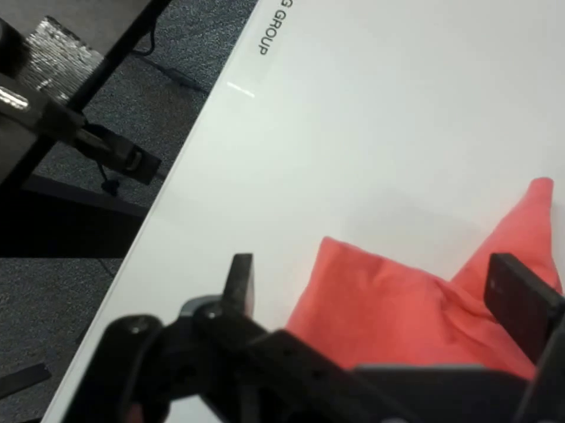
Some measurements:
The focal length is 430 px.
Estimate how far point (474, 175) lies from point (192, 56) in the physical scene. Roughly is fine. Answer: 913 millimetres.
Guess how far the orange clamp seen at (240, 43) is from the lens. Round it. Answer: I can't answer that: there isn't an orange clamp in the photo.
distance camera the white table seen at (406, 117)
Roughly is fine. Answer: 242 millimetres.
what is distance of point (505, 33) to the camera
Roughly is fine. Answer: 243 millimetres.
